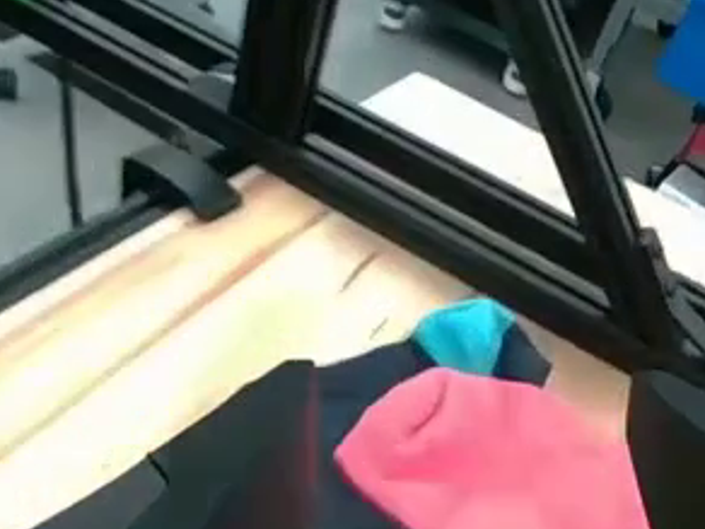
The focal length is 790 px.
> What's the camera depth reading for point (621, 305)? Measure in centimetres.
35.3 cm
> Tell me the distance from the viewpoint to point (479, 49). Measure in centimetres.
236.6 cm
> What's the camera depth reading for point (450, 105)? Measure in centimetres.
52.3 cm
